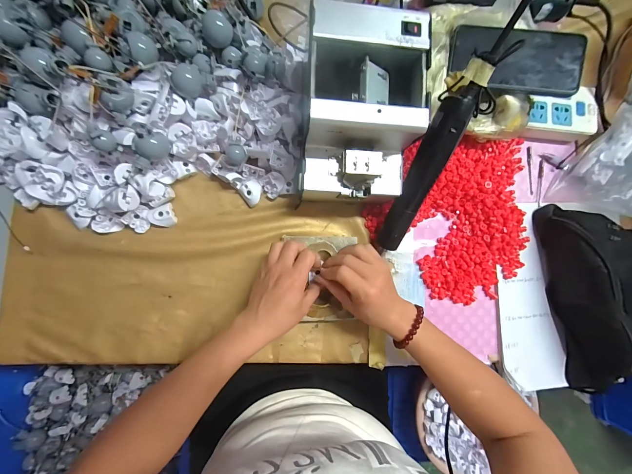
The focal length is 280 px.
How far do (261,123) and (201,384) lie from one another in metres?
0.313

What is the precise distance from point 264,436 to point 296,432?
0.038 m

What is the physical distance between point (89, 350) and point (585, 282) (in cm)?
70.9

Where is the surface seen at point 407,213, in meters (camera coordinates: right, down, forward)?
(0.121, -0.030, 0.362)

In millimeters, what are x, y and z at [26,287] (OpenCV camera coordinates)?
(-388, 68, 369)

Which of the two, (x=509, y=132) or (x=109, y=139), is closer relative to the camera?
(x=109, y=139)

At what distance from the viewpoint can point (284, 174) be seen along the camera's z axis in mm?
391

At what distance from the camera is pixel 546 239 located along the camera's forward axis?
44.8cm

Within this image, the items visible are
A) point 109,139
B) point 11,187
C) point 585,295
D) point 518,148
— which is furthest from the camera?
point 518,148

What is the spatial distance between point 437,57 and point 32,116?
1.690ft

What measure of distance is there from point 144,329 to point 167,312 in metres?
0.037

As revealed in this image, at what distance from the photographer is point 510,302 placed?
44.1 cm

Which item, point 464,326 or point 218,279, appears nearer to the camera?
point 218,279

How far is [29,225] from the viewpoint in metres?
0.372

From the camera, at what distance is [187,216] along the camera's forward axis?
1.276 ft

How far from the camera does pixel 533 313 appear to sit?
0.448 metres

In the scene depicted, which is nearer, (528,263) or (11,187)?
(11,187)

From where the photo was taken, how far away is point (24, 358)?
1.195ft

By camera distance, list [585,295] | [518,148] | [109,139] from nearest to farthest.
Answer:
[109,139]
[585,295]
[518,148]

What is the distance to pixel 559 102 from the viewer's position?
1.553 feet

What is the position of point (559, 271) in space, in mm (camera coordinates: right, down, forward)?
(385, 54, 437)

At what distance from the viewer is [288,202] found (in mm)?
408

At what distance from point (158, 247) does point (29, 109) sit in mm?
212
